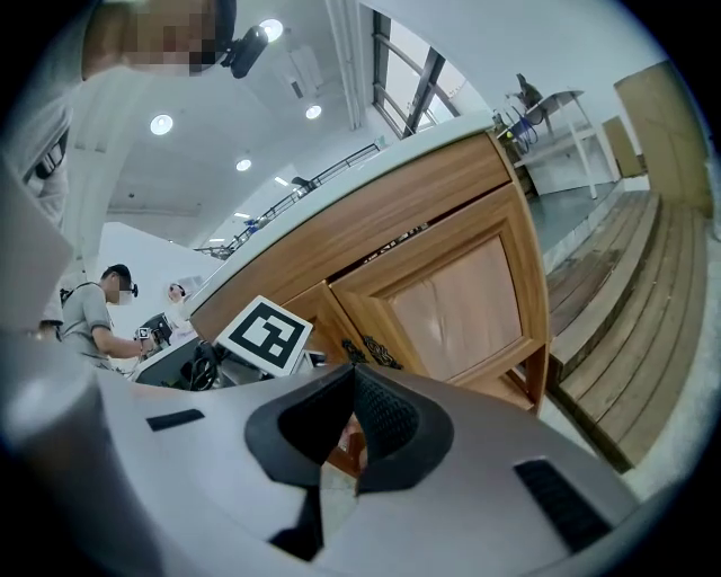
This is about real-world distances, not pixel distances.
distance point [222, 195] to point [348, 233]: 785.3 centimeters.
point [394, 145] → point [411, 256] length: 13.0 centimeters.
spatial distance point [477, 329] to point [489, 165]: 22.0 centimeters.
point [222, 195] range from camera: 504.7 centimeters.
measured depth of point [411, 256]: 18.9 centimeters.
